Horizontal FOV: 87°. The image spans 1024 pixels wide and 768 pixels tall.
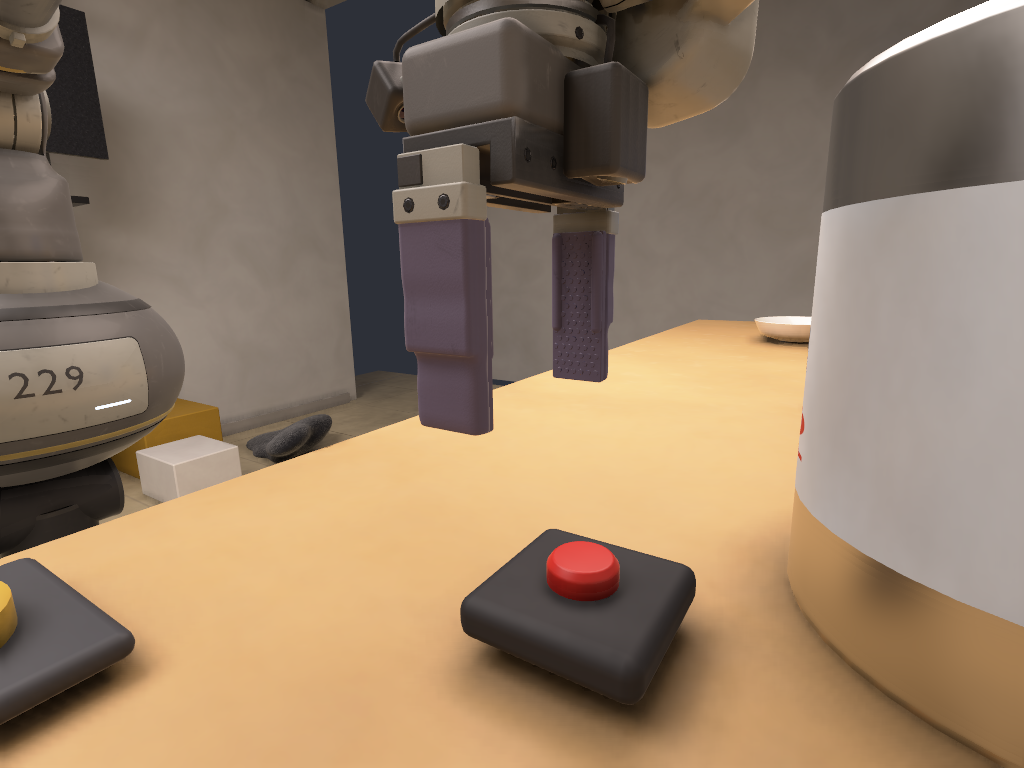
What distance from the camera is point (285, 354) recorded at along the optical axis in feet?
12.572

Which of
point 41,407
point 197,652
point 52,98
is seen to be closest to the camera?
point 197,652

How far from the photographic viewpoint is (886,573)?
0.229 meters

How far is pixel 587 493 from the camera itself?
1.477 feet

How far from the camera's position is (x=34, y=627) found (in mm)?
259

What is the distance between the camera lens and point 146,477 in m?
2.527

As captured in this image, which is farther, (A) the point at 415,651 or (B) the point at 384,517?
(B) the point at 384,517

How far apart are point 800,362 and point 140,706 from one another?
42.27 inches

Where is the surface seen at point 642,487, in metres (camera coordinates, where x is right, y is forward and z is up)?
(0.112, 0.460, -0.089)

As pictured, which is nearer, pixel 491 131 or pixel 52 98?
pixel 491 131

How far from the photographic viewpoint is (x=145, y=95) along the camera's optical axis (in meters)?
2.951

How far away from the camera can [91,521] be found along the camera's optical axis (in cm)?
67.6

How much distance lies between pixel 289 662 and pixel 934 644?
0.926ft

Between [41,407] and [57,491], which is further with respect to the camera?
[57,491]

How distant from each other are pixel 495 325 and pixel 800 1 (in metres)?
3.132

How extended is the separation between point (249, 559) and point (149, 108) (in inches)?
141.31

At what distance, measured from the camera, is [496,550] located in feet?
1.188

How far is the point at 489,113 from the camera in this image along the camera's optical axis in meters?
0.174

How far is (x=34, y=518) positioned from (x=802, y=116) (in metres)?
4.107

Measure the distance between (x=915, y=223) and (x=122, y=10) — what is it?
3913 millimetres

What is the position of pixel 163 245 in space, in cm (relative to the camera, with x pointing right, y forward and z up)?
(-200.9, 310.1, 79.8)

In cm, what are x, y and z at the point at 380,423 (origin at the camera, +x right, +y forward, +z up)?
(-90.8, 371.3, -27.3)

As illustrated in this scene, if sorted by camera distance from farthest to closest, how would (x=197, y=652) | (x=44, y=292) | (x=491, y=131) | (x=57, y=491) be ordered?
(x=57, y=491) > (x=44, y=292) > (x=197, y=652) > (x=491, y=131)
